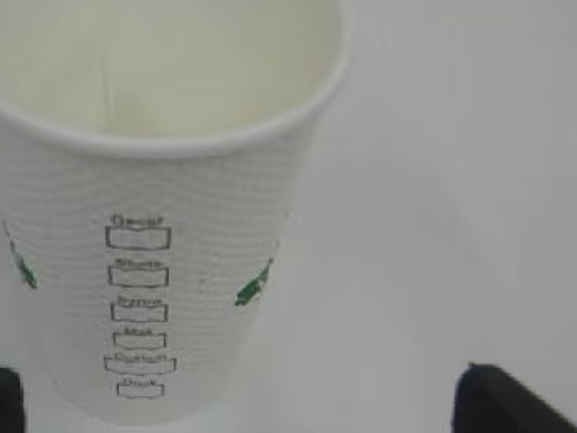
(1) What is the depth value of the spot at (x=315, y=35)?
Solution: Maybe 0.176 m.
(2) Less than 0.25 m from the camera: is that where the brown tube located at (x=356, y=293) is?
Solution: This image doesn't seem to have a brown tube in it.
(3) How far from the camera would you say the cup located at (x=142, y=157) is?
Solution: Roughly 0.133 m.
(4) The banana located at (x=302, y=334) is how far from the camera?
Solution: I can't tell, because I don't see any banana.
